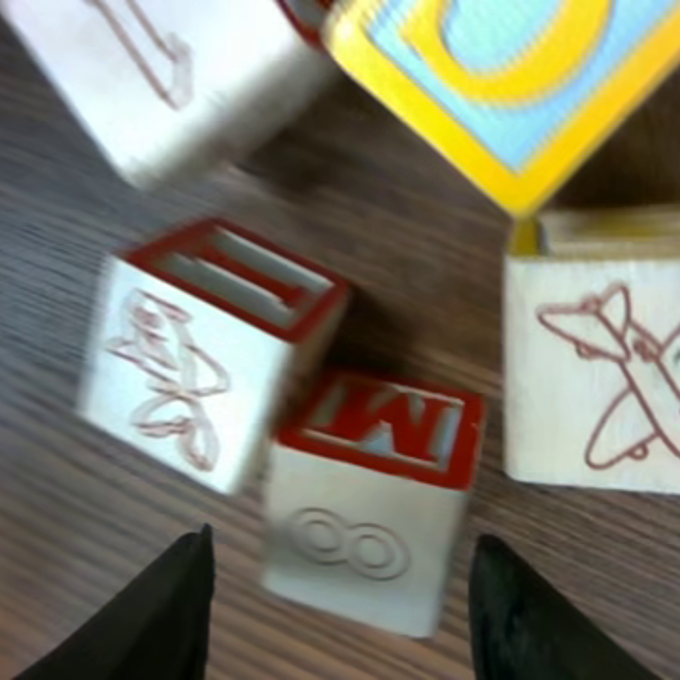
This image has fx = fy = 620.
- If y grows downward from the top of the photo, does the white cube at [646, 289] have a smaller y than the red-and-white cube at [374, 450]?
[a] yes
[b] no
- [a]
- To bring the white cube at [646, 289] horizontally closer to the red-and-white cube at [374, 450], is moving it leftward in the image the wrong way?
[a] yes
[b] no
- [b]
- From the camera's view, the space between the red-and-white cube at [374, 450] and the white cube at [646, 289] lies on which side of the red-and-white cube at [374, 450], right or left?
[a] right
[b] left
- [a]
